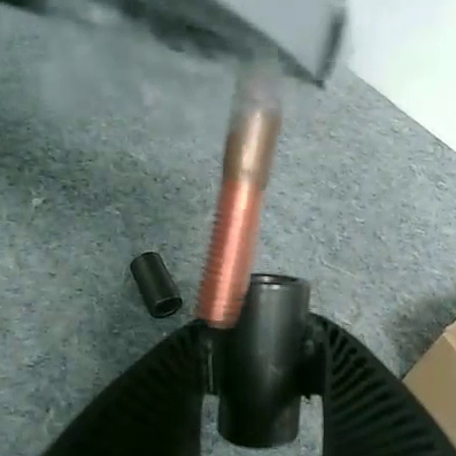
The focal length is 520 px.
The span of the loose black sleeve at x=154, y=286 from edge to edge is 0.019 m.
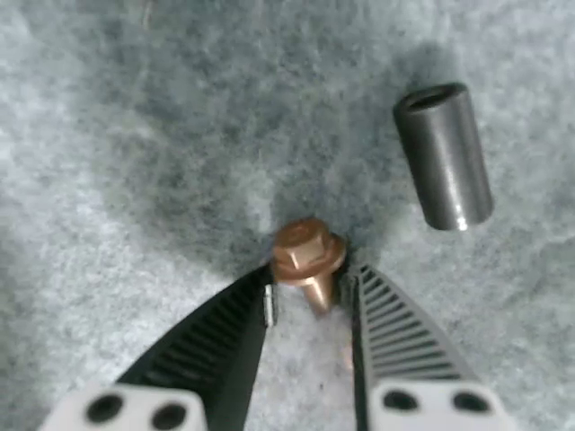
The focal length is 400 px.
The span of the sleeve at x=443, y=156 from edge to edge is 0.018 m.
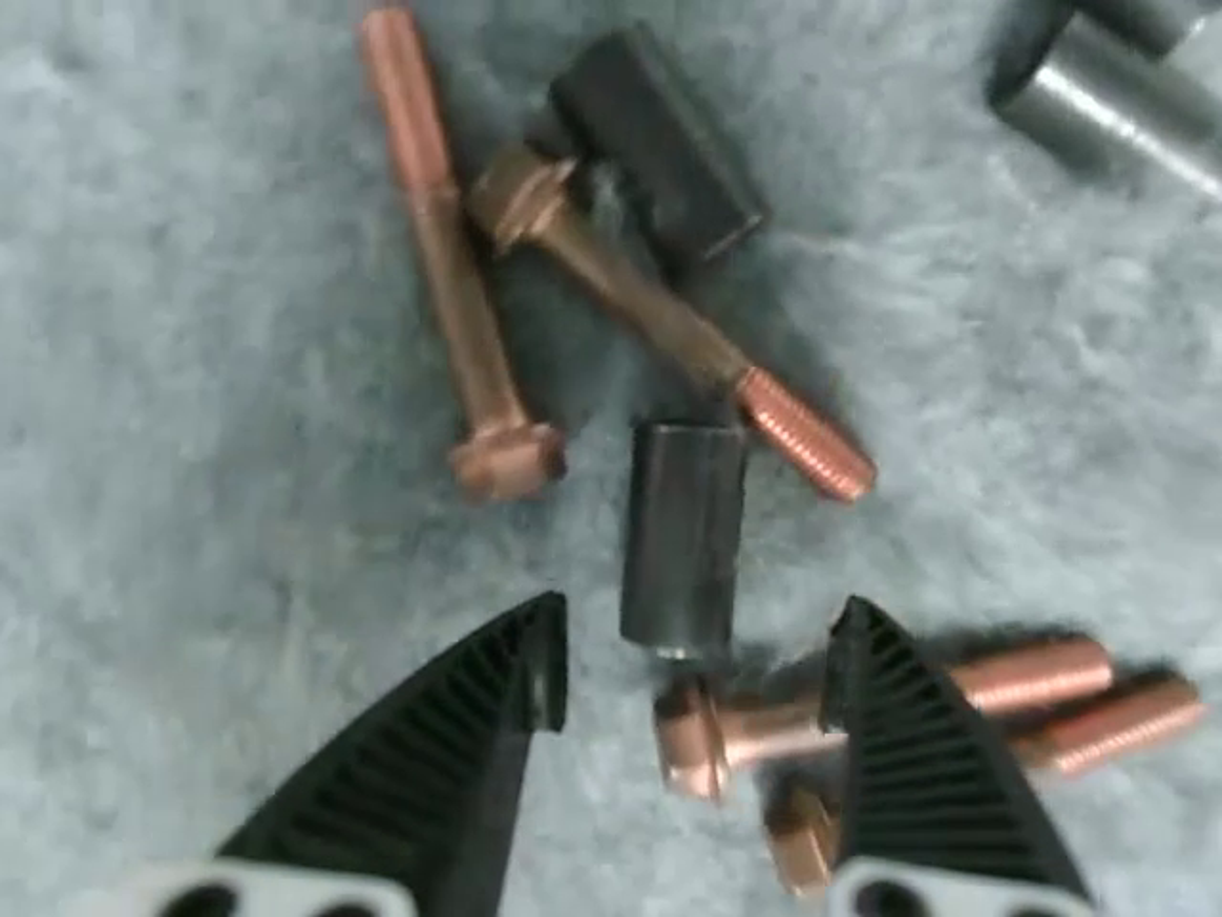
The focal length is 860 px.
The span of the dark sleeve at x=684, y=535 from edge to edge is 0.017 m.
